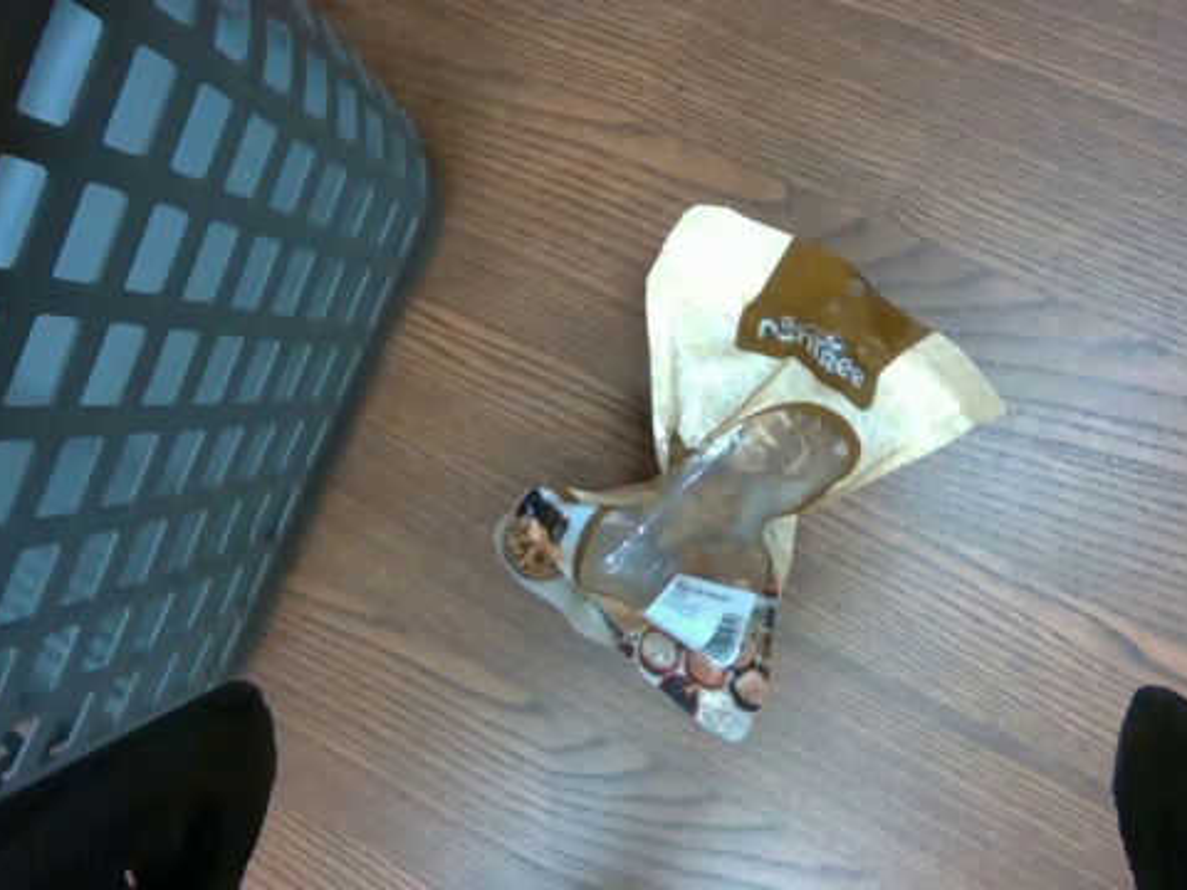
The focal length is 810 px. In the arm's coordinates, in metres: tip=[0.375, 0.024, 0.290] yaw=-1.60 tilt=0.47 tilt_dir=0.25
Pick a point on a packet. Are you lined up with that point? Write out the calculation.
Packet: pixel (812, 391)
Where the gripper would land: (762, 524)
Error right in the picture ≈ 0.019 m
Error up in the picture ≈ 0.056 m
Picture right, in the arm's axes = (cos(yaw), sin(yaw)) = (cos(-1.60), sin(-1.60)) = (-0.029, -1.000)
Picture up, in the arm's axes = (-sin(yaw), cos(yaw)) = (1.000, -0.029)
Move = error right · picture right + error up · picture up = 0.019 · (-0.029, -1.000) + 0.056 · (1.000, -0.029) = (0.055, -0.021) m
New position = tip + move = (0.375, 0.024) + (0.055, -0.021) = (0.430, 0.003) m
Length of the move = √(0.055² + (-0.021)²) = 0.059 m
Lined up (within 0.02 m)? 0.059 ≥ 0.02, so no
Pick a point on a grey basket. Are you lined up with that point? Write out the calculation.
Grey basket: pixel (169, 199)
Where the gripper would land: (762, 524)
Error right in the picture ≈ -0.171 m
Error up in the picture ≈ 0.105 m
Picture right, in the arm's axes = (cos(yaw), sin(yaw)) = (cos(-1.60), sin(-1.60)) = (-0.029, -1.000)
Picture up, in the arm's axes = (-sin(yaw), cos(yaw)) = (1.000, -0.029)
Move = error right · picture right + error up · picture up = -0.171 · (-0.029, -1.000) + 0.105 · (1.000, -0.029) = (0.110, 0.168) m
New position = tip + move = (0.375, 0.024) + (0.110, 0.168) = (0.485, 0.192) m
Length of the move = √(0.110² + 0.168²) = 0.201 m
Lined up (within 0.02 m)? 0.201 ≥ 0.02, so no
